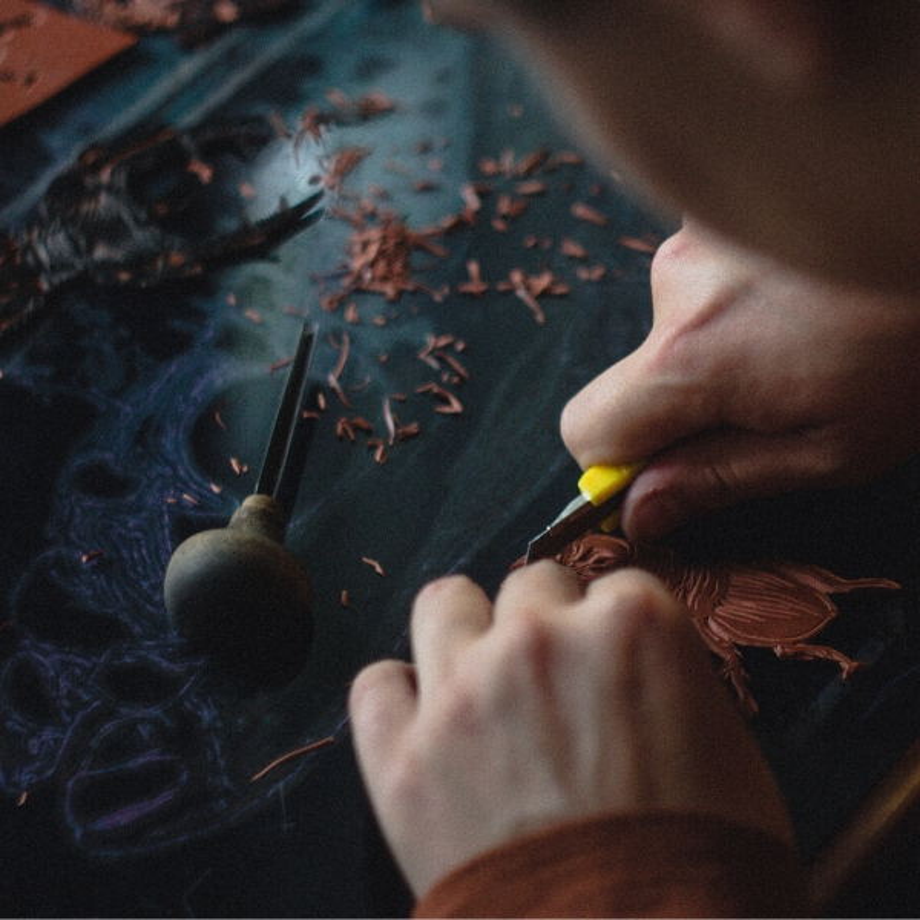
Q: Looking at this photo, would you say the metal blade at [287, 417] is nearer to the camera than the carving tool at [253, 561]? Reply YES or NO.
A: NO.
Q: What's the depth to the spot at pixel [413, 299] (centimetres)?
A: 44.0cm.
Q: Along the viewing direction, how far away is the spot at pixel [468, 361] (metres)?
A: 0.416m.
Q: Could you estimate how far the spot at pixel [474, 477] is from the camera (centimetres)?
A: 38.2cm.
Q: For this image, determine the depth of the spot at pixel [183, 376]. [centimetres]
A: 41.5cm.
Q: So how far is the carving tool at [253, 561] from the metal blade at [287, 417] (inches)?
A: 3.1in.
